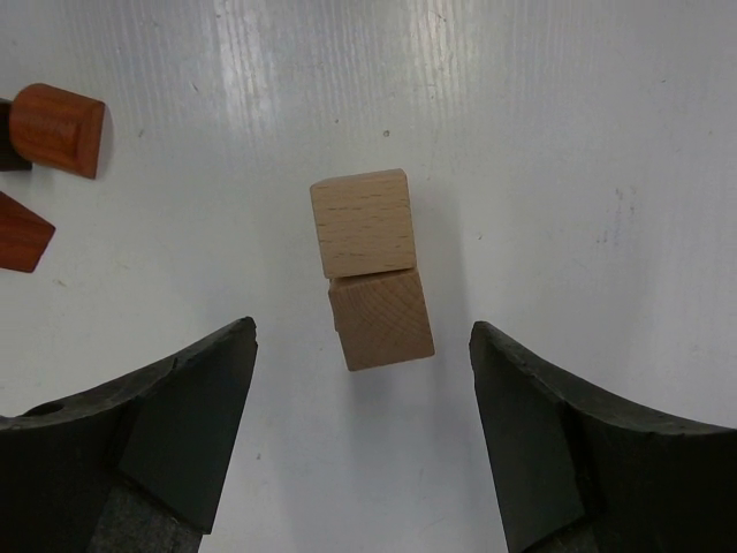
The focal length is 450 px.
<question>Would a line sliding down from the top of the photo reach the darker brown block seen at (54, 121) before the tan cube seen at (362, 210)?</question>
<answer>Yes</answer>
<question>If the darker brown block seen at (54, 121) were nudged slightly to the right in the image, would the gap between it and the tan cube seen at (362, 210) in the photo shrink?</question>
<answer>Yes</answer>
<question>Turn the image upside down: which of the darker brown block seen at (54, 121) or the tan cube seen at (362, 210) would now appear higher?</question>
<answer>The tan cube</answer>
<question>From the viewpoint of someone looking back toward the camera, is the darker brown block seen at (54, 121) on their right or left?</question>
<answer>Right</answer>
